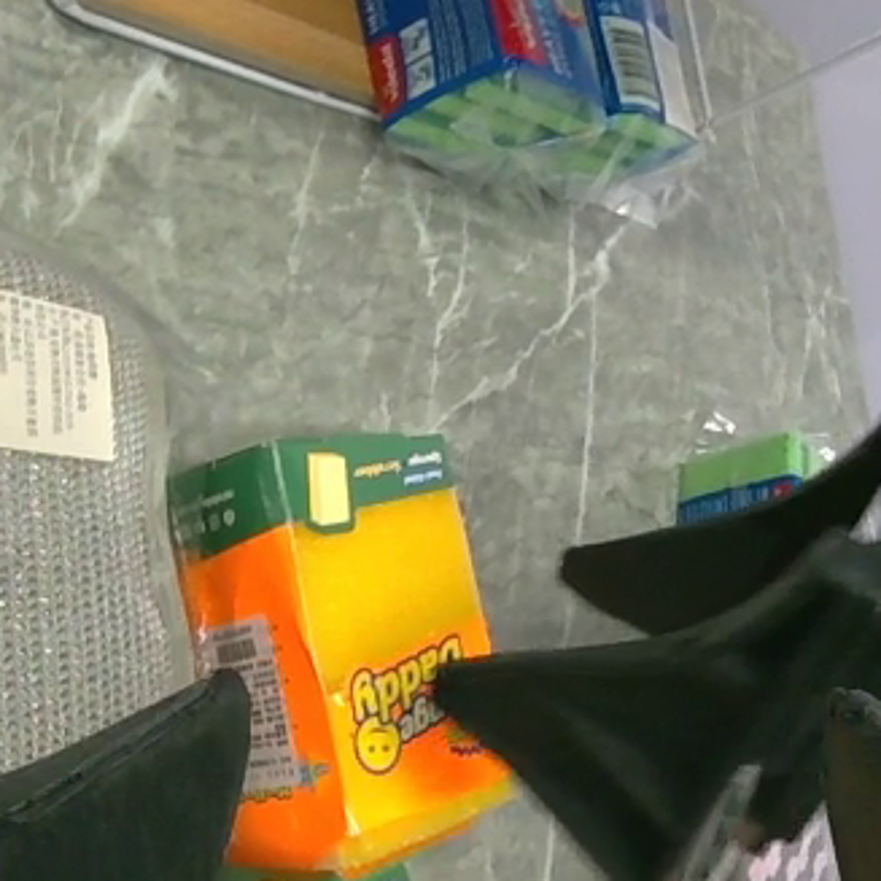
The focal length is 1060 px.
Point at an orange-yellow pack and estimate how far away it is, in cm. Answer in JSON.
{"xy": [327, 575], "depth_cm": 30.0}
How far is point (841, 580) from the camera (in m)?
0.206
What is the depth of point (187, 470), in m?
0.346
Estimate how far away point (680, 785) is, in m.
0.247
